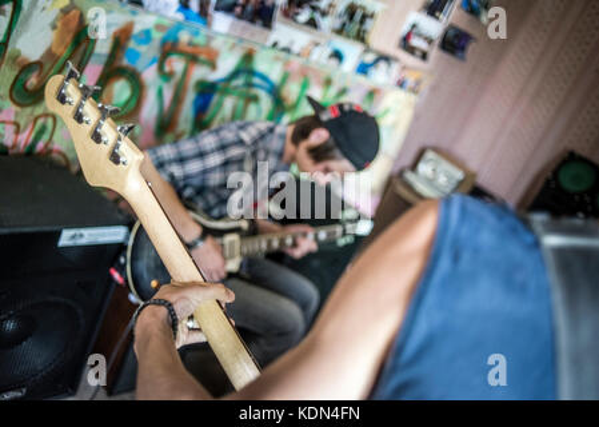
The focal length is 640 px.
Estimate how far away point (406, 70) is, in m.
2.717
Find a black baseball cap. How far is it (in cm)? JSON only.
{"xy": [350, 131], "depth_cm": 209.3}
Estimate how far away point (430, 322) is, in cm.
96.7
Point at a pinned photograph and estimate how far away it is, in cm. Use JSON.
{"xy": [420, 35], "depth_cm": 264.5}
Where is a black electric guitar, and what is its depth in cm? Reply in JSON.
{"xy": [231, 248], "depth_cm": 203.5}
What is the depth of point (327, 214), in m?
2.535
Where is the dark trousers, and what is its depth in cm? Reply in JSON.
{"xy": [271, 307], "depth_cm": 207.9}
